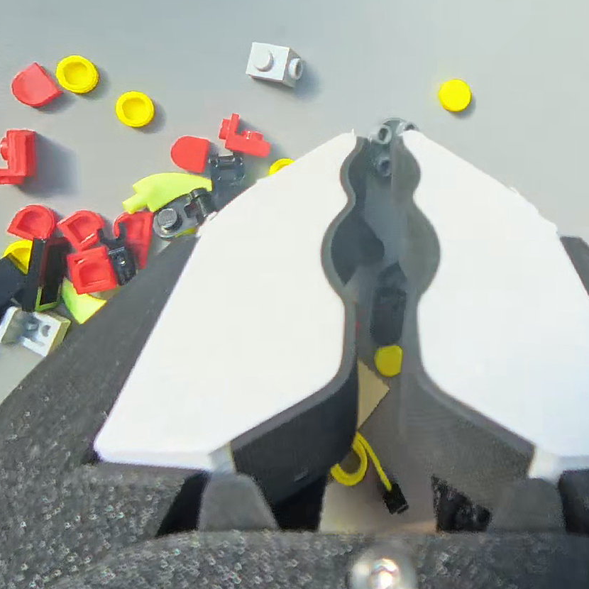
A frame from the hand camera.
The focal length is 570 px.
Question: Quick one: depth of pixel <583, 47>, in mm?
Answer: Relative to the camera, pixel <583, 47> sits at a depth of 140 millimetres.

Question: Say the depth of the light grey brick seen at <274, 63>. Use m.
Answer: The range from the camera to the light grey brick seen at <274, 63> is 0.128 metres.

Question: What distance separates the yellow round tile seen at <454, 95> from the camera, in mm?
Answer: The depth of the yellow round tile seen at <454, 95> is 137 millimetres.

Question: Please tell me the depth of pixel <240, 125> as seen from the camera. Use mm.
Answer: The z-distance from the camera to pixel <240, 125> is 136 millimetres.

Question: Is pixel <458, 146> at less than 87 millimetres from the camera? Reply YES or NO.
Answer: NO

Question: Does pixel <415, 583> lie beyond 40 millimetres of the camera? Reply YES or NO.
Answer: YES

